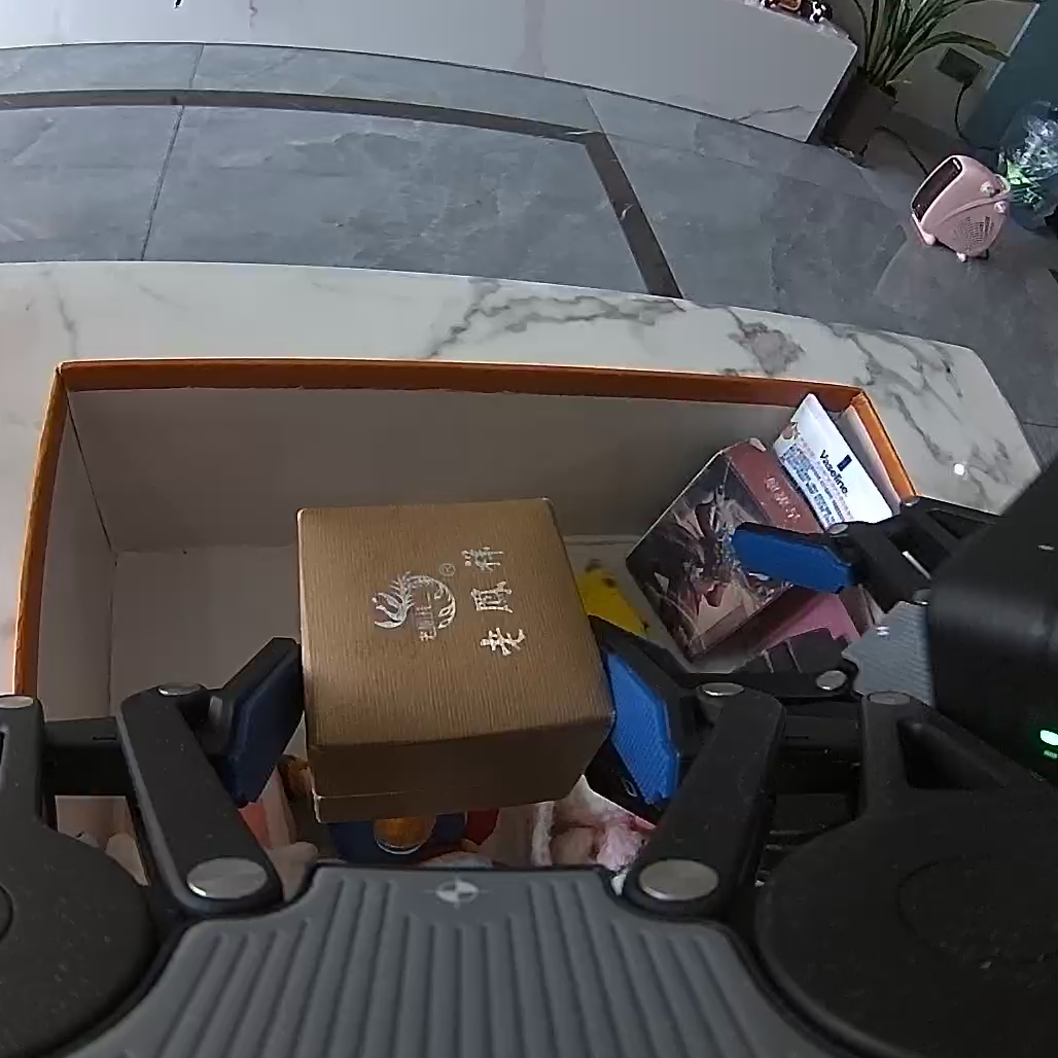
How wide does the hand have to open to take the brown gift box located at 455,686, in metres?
0.053 m
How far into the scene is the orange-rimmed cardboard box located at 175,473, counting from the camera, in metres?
0.251 m
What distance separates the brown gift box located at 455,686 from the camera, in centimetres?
13.0 cm
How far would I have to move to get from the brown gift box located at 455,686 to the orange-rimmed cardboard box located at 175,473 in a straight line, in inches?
6.3 in
